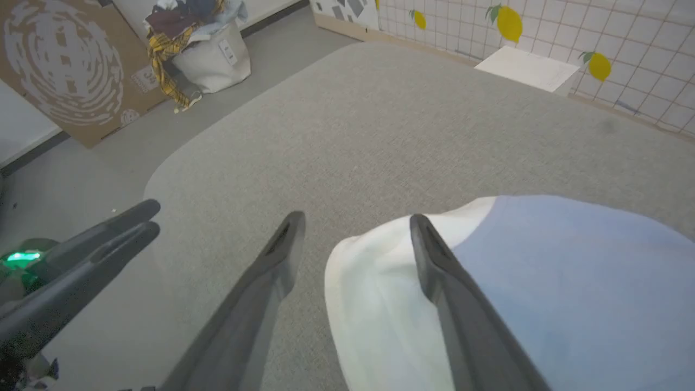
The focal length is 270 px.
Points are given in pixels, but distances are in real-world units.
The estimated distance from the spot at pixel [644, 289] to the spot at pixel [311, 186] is 0.287 m.
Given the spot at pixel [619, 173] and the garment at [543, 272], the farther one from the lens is the spot at pixel [619, 173].
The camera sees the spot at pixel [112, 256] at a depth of 0.140 m.
